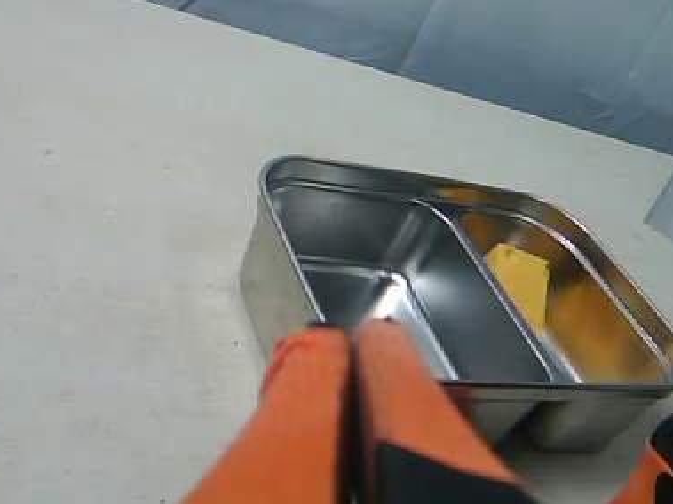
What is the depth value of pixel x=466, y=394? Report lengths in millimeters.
About 382 millimeters from the camera.
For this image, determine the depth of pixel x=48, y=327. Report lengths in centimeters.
Its depth is about 37.8 centimeters.
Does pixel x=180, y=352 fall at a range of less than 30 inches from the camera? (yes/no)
yes
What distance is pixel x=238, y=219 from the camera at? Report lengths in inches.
Somewhere near 19.6 inches.
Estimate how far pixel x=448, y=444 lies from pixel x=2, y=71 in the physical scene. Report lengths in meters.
About 0.488 meters.
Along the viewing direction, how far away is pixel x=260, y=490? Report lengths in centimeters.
Roughly 7.9 centimeters.
